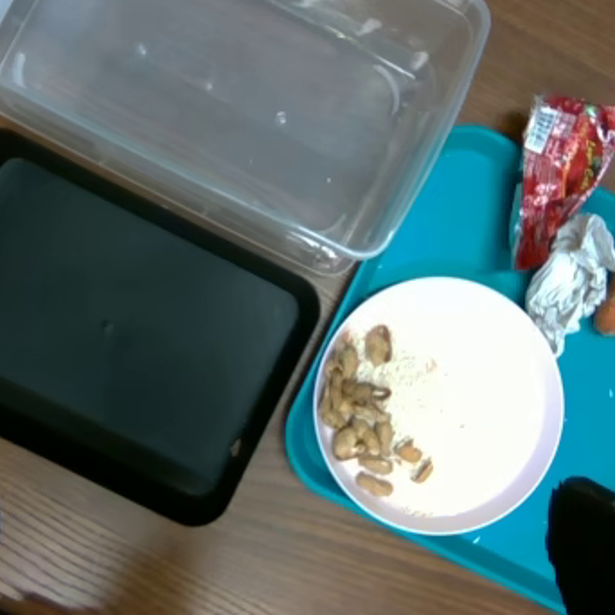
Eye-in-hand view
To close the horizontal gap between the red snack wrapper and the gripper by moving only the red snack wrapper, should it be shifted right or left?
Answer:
Left
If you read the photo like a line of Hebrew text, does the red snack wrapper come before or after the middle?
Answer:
Before
